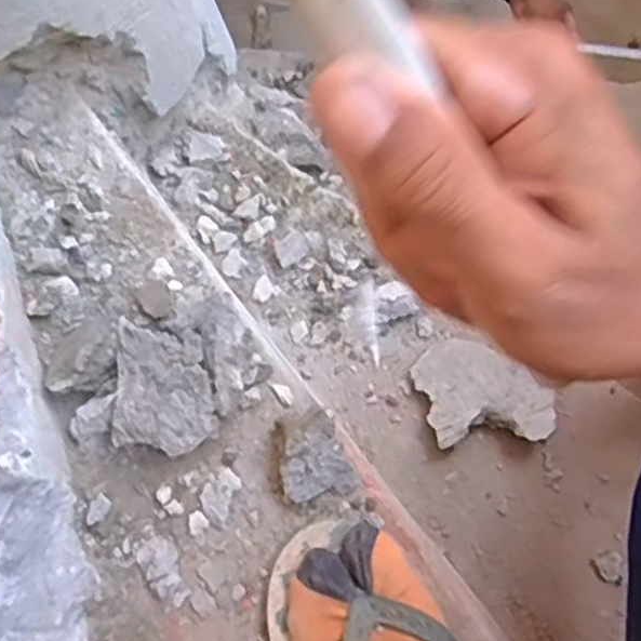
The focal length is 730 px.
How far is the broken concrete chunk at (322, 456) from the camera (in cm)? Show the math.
Endpoints: (301, 412), (323, 495)
True size ≈ 6.2 cm
Size in the image = sqrt((323 - 301)^2 + (495 - 412)^2) = 86 px
Depth = focal length * true size / size in the image = 730 * 6.2 / 86 = 52.6 cm
